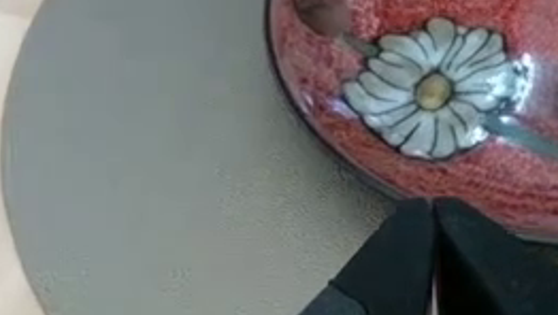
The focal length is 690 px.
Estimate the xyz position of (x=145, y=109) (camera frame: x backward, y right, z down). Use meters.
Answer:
(-0.277, -0.051, -0.019)

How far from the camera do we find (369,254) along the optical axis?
83 mm

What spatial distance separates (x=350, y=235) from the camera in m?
0.23

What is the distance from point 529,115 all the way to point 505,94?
1.2 centimetres

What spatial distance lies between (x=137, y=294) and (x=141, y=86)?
9.1 cm

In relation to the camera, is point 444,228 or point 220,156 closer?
point 444,228

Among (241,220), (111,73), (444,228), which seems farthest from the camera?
(111,73)

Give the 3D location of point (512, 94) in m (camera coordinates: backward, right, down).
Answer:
(-0.240, 0.084, -0.023)

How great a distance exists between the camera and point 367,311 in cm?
6.8

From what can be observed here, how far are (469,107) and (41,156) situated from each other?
16.0 centimetres

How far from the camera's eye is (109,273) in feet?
0.78

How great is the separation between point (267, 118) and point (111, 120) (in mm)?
61

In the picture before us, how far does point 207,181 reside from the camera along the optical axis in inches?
9.92

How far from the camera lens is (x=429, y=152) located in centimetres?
23.0

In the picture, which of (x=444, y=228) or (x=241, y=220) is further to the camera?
(x=241, y=220)

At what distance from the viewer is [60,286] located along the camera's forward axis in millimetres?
238

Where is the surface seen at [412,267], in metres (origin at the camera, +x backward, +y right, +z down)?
(-0.079, 0.015, 0.012)

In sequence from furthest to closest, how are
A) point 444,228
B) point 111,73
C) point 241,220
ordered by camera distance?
1. point 111,73
2. point 241,220
3. point 444,228

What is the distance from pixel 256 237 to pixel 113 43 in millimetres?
118

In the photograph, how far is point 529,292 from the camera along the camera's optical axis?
0.231ft

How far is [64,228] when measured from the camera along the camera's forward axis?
0.824 feet

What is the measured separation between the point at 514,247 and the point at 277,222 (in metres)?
0.16
